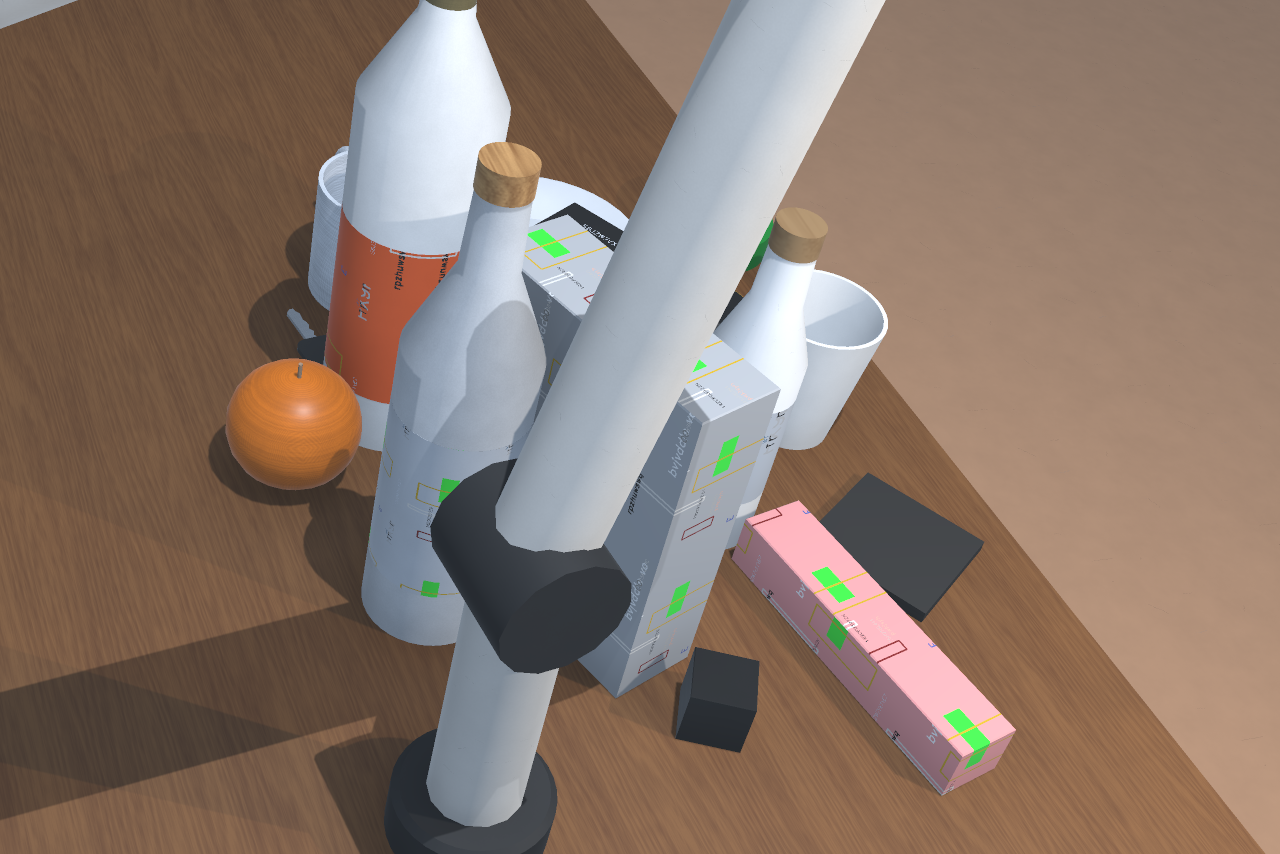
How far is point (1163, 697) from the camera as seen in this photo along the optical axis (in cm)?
208.4

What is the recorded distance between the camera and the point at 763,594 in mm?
1021

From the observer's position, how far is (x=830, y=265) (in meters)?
2.676

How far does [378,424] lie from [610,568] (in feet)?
1.231

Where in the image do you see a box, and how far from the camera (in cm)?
(873, 647), 95.6 cm

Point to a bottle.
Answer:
(456, 399)

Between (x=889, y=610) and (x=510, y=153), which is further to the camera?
(x=889, y=610)

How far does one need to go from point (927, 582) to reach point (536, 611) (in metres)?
0.429

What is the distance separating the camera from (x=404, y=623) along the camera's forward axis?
924 mm

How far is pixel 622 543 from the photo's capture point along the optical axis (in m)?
0.880

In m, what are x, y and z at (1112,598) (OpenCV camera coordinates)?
(0.633, 0.230, 2.206)

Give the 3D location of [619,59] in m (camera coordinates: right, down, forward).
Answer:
(-0.019, -0.337, 1.509)

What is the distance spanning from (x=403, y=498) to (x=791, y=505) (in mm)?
275

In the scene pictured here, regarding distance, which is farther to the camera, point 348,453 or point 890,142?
point 890,142

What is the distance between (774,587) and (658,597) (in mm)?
142

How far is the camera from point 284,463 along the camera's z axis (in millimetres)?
960

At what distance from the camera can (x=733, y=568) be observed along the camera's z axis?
40.73 inches

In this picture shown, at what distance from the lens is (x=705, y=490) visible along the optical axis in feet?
2.783

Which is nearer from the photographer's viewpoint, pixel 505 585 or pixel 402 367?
pixel 505 585
